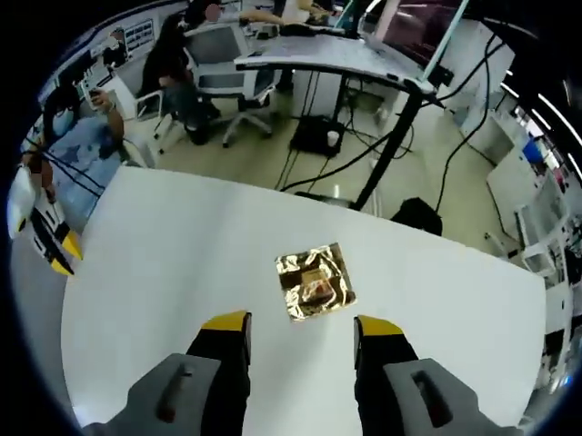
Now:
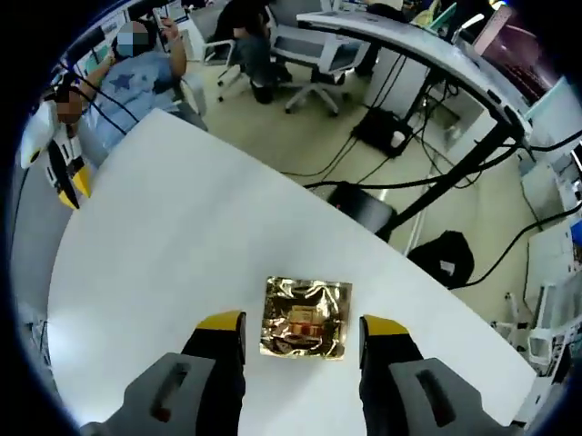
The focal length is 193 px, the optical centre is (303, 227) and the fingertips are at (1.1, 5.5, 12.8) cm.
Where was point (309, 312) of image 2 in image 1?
[315, 274]
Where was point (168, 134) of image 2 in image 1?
[141, 184]
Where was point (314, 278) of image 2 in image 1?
[308, 249]
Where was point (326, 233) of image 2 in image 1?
[306, 217]
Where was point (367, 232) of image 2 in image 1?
[340, 208]
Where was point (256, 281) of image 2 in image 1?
[267, 266]
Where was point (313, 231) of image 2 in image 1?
[295, 218]
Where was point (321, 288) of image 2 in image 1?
[317, 254]
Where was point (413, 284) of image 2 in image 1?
[396, 238]
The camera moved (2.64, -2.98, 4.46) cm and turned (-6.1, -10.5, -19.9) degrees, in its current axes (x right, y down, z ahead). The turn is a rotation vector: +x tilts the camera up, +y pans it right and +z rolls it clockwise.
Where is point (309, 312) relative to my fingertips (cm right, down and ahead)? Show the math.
In image 1: (315, 274)
Lens distortion: too large to triangulate
Depth ≈ 13.0 cm
Right of the camera ≈ 0.4 cm
Down from the camera ≈ 6.2 cm
From the fingertips = (right, down, depth) − fingertips = (0.4, 6.2, 13.0) − (1.1, 5.5, 12.8) = (-0.7, 0.7, 0.2) cm
If I closed now, would that point be between the fingertips? yes
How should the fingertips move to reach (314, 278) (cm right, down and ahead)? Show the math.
In image 1: (308, 249)
Lens distortion: small
Without the rotation = (308, 249) rotated by (6.1, 10.5, 19.9) degrees = (339, 235)
Shift in y = 235 − 278 = -43 px
Pixels from centre = 235 − 227 = 8 px
Depth = (focal length × move down − pixels from centre × move ahead) / shift = (193 × (-2.98) − 8 × 4.46) / (-43) = (-575.14 − 35.68) / (-43) = -610.82 / (-43) = 14.2 cm
Right of the camera = (x − centre x) × depth / focal length = (314 − 303) × 14.2 / 193 = 0.8 cm
Down from the camera = (y − centre y) × depth / focal length = (278 − 227) × 14.2 / 193 = 3.8 cm
From the fingertips = (right, down, depth) − fingertips = (0.8, 3.8, 14.2) − (1.1, 5.5, 12.8) = (-0.3, -1.7, 1.4) cm
If I closed now, would that point be between the fingertips? maybe
